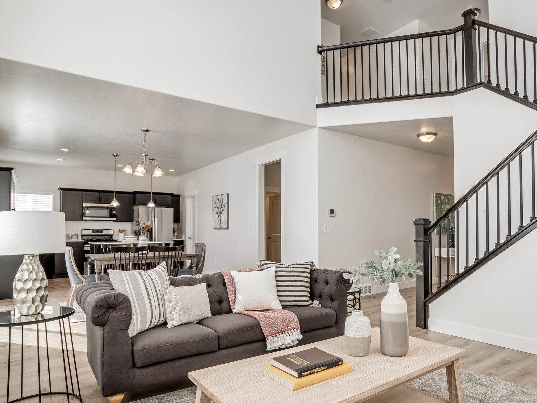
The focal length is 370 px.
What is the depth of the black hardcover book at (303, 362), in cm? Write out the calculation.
Edge pixels: (272, 364), (342, 360)
Physical size ≈ 34.6 cm
Size in pixels = √((342 − 272)² + (364 − 360)²) = 70 px
Distance from the camera = focal length × physical size / size in pixels = 370 × 34.6 / 70 = 182.9 cm
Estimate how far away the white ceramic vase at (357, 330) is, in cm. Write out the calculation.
Edge pixels: (357, 309), (357, 356)
Physical size ≈ 25.6 cm
Size in pixels = 356 − 309 = 47 px
Distance from the camera = focal length × physical size / size in pixels = 370 × 25.6 / 47 = 201.5 cm
